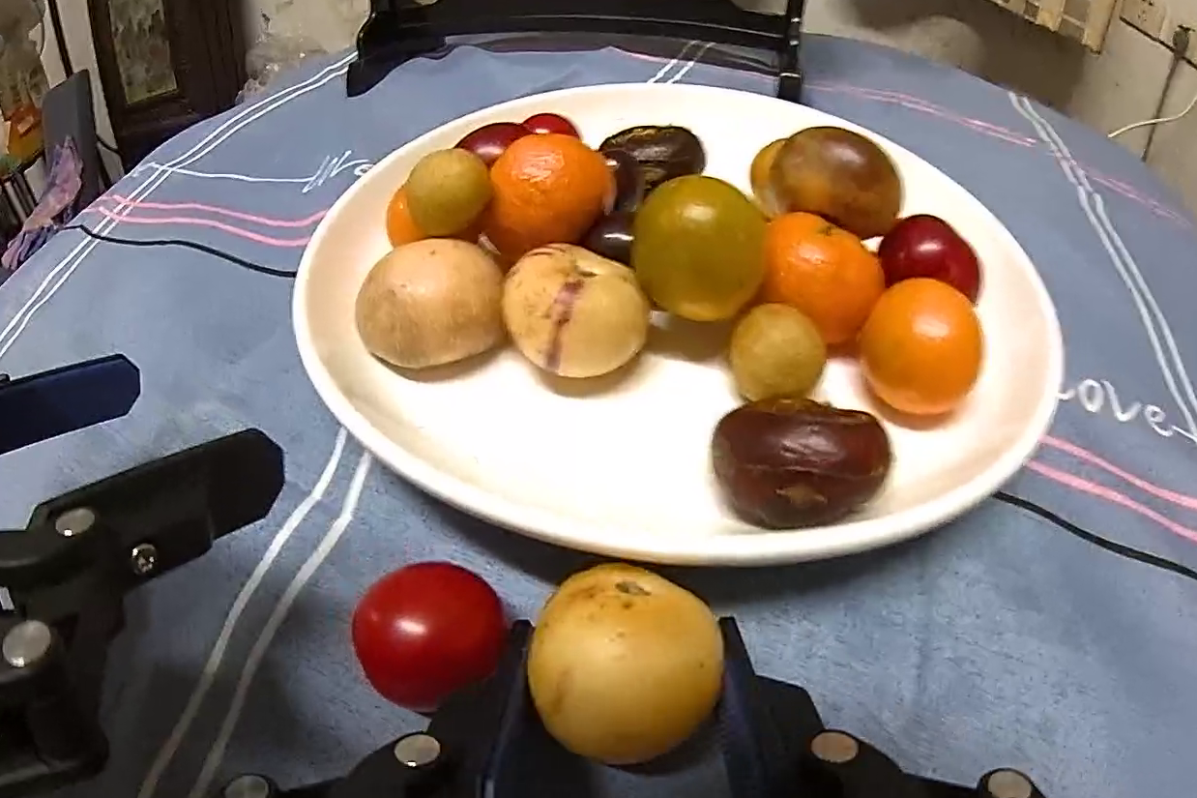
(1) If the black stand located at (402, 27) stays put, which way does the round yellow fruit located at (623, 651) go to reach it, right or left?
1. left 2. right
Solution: 1
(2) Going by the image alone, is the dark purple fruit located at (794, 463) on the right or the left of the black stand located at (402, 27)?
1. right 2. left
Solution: 1
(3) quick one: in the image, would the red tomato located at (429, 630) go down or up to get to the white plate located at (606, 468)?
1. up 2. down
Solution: 1
